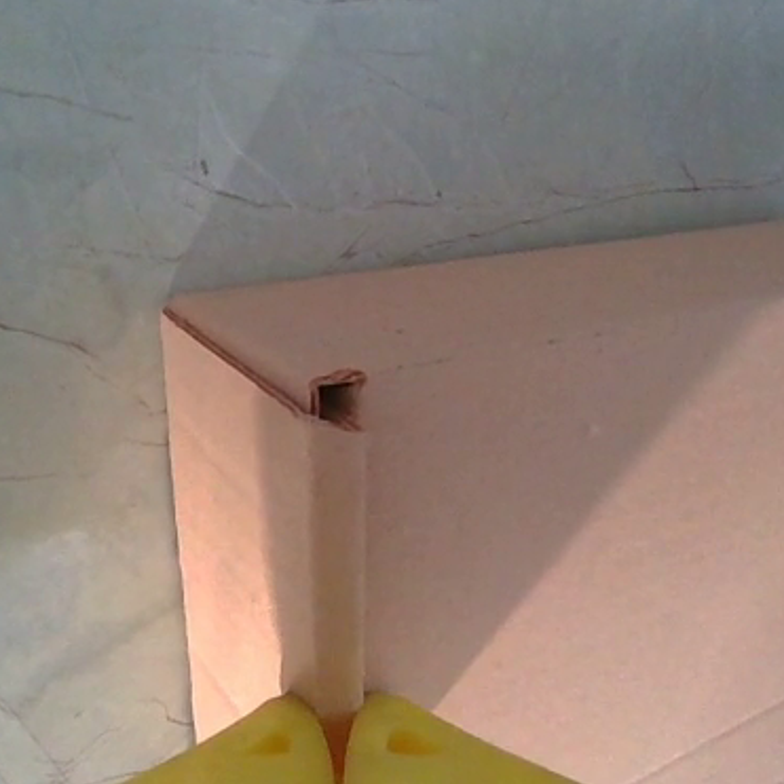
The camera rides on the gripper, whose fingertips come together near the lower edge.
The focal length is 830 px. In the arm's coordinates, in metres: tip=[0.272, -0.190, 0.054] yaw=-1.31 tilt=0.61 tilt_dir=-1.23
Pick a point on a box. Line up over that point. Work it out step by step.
Box: at (620, 520)
Spot straight below the gripper: (248, 654)
Error right in the image ≈ 0.039 m
Error up in the image ≈ 0.019 m
Image right, in the arm's axes = (cos(yaw), sin(yaw)) = (cos(-1.31), sin(-1.31)) = (0.258, -0.966)
Image up, in the arm's axes = (-sin(yaw), cos(yaw)) = (0.966, 0.258)
Move = error right * image right + error up * image up = 0.039 * (0.258, -0.966) + 0.019 * (0.966, 0.258) = (0.028, -0.033) m
New position = tip + move = (0.272, -0.190) + (0.028, -0.033) = (0.300, -0.223) m
Distance to move = sqrt(0.028^2 + (-0.033)^2) = 0.043 m
Lined up before moving (within 0.02 m)? 0.043 >= 0.02, so no
